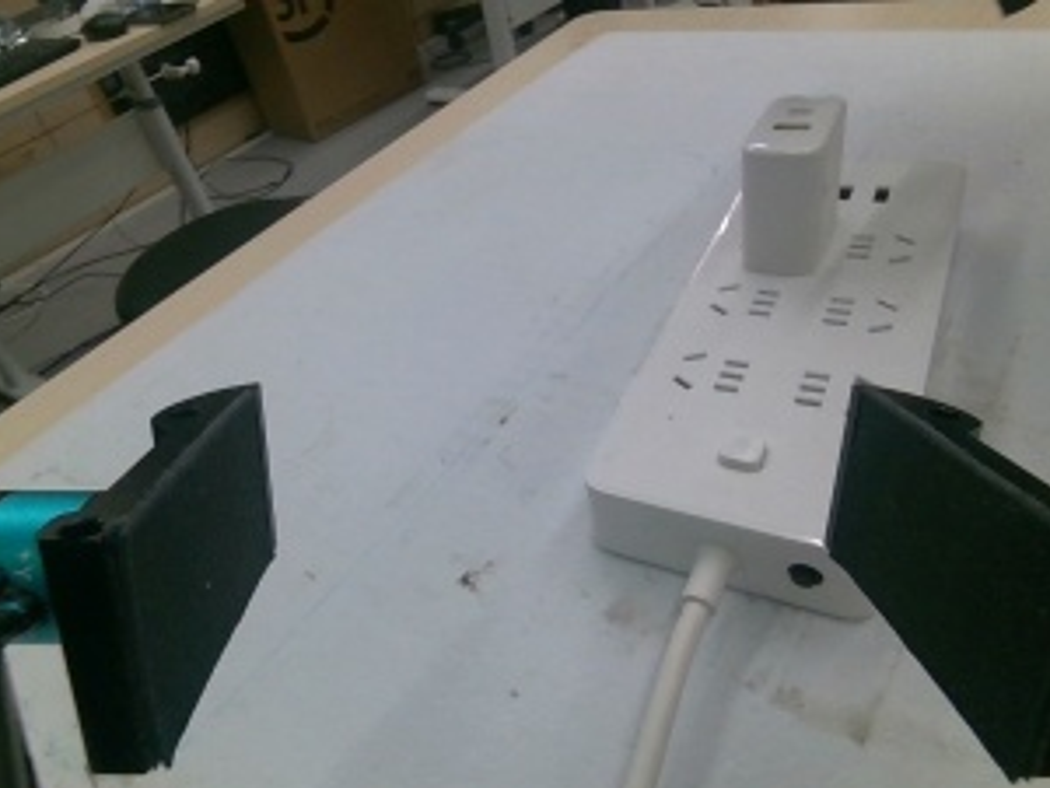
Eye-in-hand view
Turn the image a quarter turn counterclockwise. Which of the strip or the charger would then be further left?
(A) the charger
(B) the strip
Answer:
(A) the charger
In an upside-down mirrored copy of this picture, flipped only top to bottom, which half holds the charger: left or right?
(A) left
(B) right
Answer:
(B) right
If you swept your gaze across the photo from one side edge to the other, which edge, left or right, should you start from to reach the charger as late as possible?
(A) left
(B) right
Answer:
(A) left
